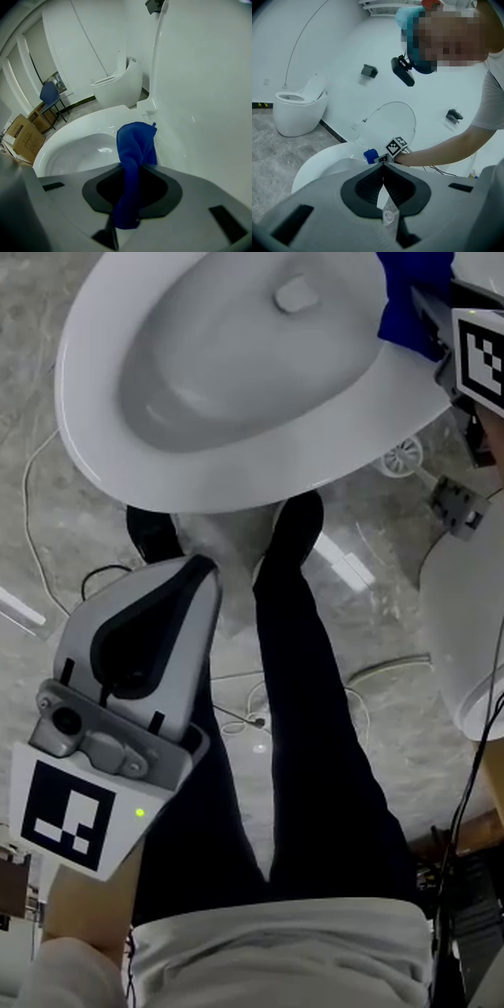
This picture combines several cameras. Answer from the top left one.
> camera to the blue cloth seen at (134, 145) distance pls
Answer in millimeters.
It's roughly 99 mm from the lens.
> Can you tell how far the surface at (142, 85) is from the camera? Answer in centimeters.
The surface at (142, 85) sits about 121.2 cm away.
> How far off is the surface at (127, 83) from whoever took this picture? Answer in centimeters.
The surface at (127, 83) sits about 77.1 cm away.
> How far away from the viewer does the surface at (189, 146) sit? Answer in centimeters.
10.7 cm.
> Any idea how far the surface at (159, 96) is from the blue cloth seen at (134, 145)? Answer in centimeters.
Estimated: 16.5 cm.
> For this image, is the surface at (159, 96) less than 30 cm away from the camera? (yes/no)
yes
